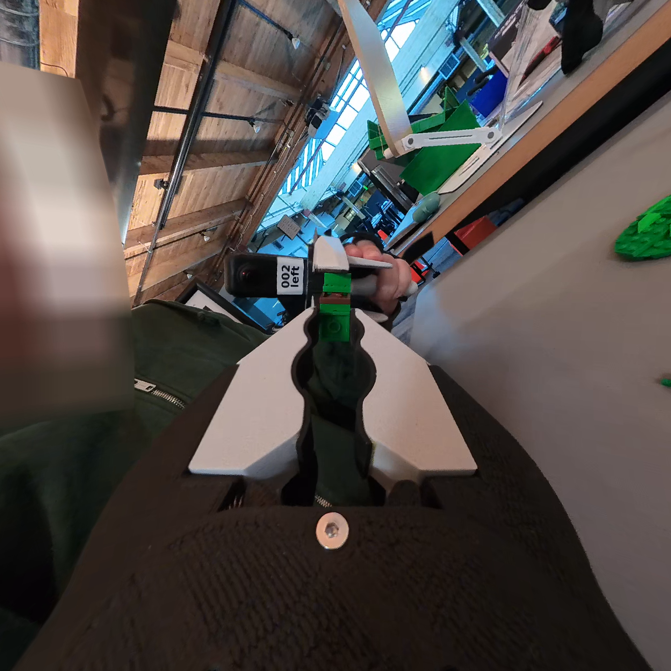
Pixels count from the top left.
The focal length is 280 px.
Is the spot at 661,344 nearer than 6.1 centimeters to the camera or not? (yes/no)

No

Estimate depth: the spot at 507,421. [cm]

19.1 centimeters

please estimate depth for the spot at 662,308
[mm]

162 millimeters

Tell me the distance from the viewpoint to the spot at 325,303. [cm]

14.6 centimeters

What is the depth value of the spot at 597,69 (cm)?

33.0 centimeters

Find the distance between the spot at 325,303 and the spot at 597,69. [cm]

46.8 centimeters

